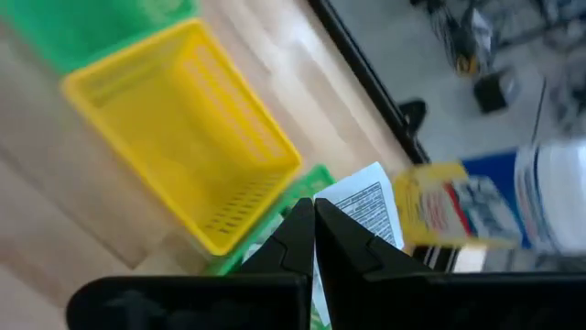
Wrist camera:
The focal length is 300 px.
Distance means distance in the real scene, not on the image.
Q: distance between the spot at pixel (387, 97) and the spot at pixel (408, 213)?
I get 17.4cm.
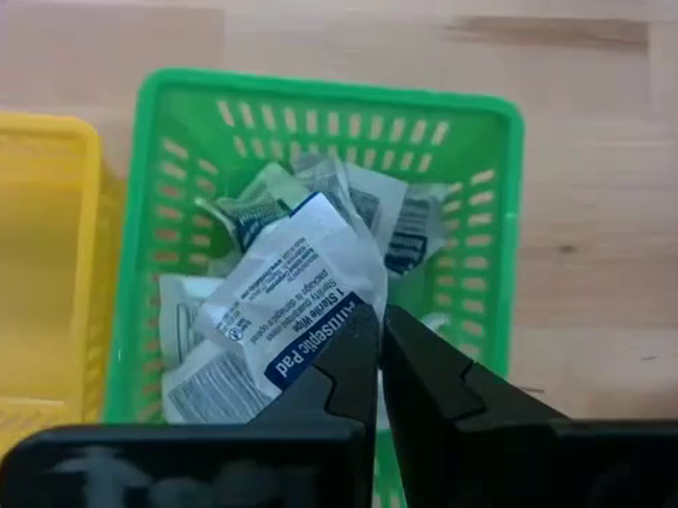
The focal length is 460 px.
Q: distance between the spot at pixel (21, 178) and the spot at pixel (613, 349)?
I get 25.2cm.
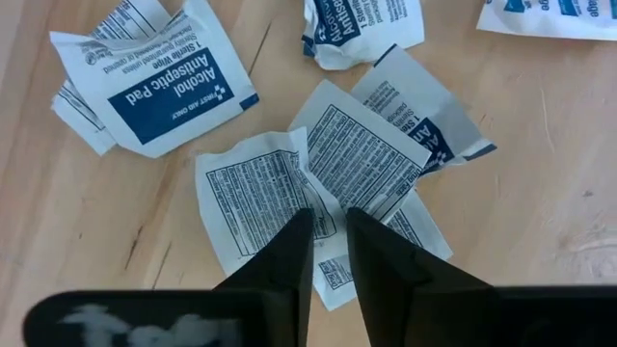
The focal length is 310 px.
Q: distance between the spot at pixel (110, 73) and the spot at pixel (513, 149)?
I get 14.1cm.
